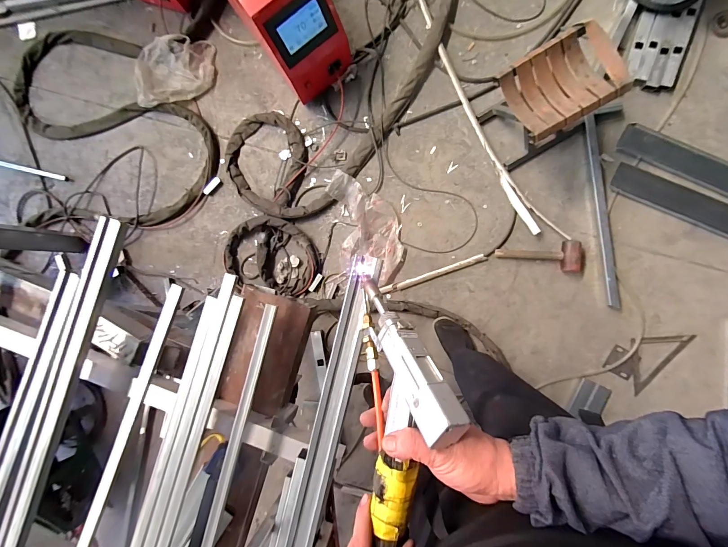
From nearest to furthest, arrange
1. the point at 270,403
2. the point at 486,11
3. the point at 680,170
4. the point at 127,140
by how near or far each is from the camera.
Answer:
the point at 270,403
the point at 680,170
the point at 486,11
the point at 127,140

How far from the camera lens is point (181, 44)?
1.350 meters

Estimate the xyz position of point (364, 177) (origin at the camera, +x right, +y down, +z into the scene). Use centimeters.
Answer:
(0.1, -37.5, 129.6)

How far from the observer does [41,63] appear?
143.6cm

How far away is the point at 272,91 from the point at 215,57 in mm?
301

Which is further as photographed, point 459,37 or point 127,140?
point 127,140

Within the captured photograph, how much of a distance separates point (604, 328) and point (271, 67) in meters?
1.570

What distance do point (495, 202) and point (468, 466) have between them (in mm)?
1120

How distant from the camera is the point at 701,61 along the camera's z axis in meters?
1.144

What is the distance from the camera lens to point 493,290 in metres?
1.248

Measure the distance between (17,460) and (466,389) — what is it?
1.054m

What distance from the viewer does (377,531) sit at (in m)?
0.346

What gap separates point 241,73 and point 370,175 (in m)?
0.692

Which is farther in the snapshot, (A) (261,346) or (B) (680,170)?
(B) (680,170)

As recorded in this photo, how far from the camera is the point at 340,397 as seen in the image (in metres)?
0.484

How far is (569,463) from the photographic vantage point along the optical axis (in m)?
0.286

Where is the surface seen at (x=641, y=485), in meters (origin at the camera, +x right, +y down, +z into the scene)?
(0.222, 0.169, 0.265)

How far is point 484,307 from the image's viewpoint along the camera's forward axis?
125.4 centimetres

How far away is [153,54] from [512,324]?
5.817ft

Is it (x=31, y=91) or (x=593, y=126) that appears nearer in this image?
(x=593, y=126)

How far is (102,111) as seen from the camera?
142.1 centimetres

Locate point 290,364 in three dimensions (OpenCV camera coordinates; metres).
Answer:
(-0.143, 0.177, 0.646)

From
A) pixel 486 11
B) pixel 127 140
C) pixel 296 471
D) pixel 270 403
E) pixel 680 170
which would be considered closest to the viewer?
pixel 296 471
